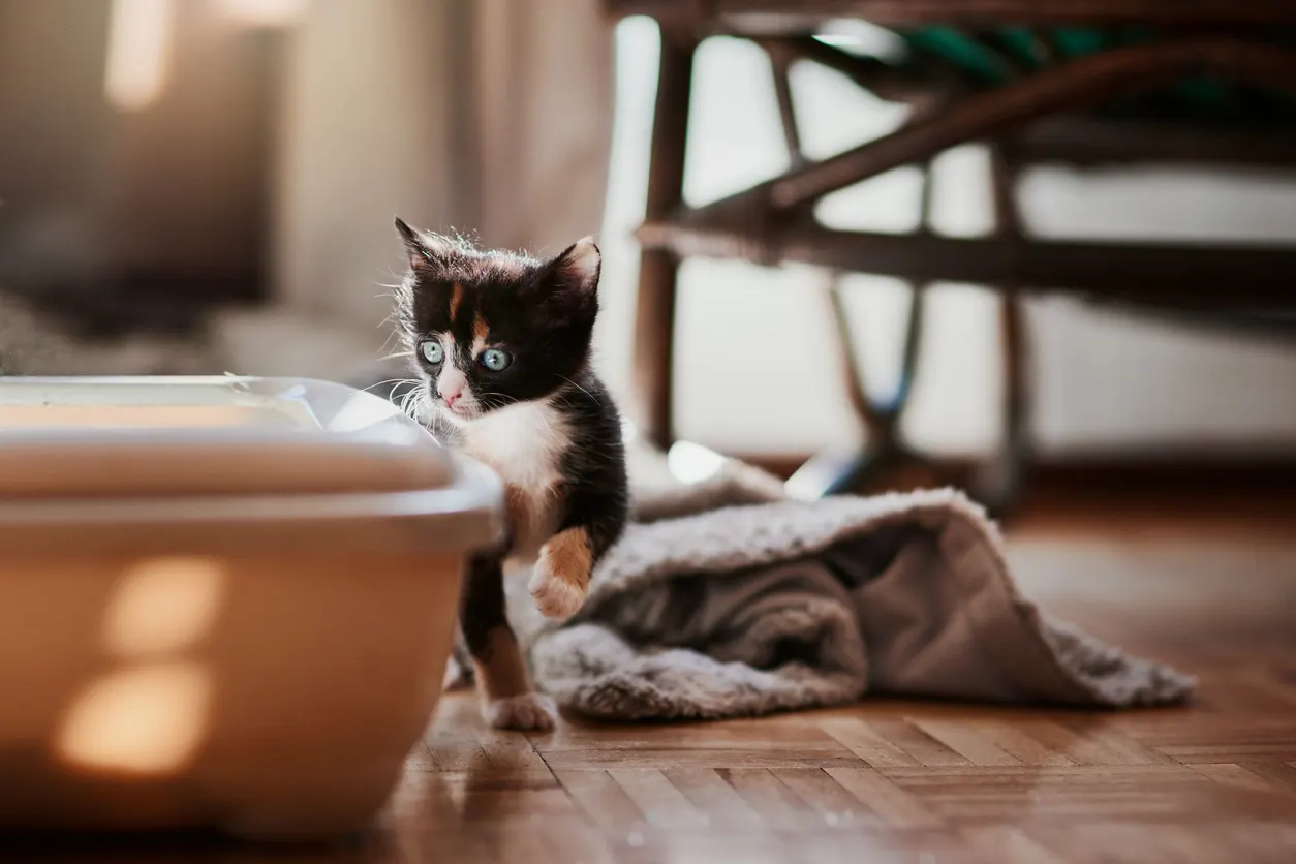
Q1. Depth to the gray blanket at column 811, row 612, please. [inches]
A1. 29.6

